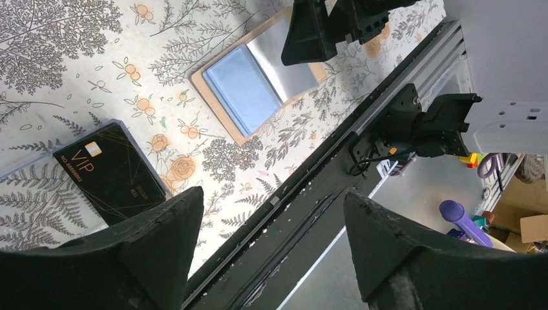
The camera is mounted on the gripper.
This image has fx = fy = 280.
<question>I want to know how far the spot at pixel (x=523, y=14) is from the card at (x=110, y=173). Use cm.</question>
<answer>My estimate is 73.2 cm.</answer>
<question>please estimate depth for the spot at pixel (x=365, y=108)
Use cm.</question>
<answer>Its depth is about 48.0 cm.</answer>
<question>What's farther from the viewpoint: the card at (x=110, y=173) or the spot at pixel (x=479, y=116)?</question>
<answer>The spot at pixel (x=479, y=116) is more distant.</answer>
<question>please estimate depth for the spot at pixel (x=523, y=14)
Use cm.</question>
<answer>That's 52.2 cm.</answer>
